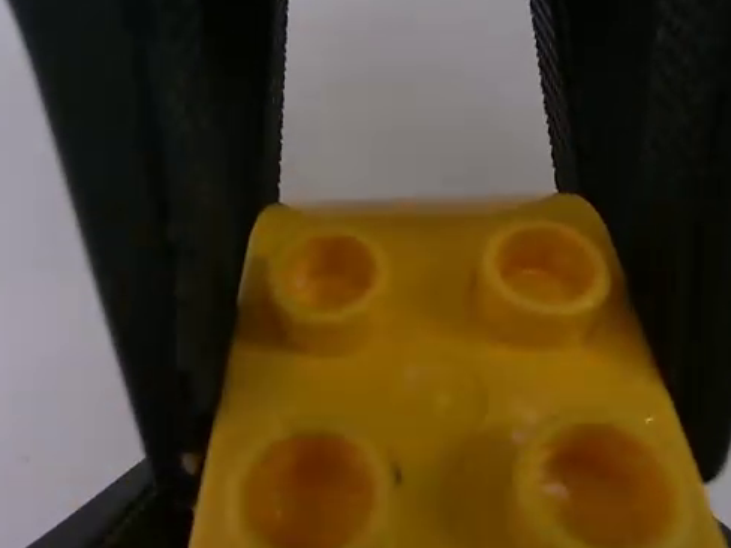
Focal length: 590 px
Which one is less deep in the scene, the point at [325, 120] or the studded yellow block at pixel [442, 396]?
studded yellow block at pixel [442, 396]

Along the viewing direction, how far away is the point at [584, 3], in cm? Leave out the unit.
6.9

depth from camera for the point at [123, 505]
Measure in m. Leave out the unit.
0.070

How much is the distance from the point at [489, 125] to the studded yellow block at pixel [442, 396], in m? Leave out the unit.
0.118

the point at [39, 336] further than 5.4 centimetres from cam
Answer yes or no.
yes

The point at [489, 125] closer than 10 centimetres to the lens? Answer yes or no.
no

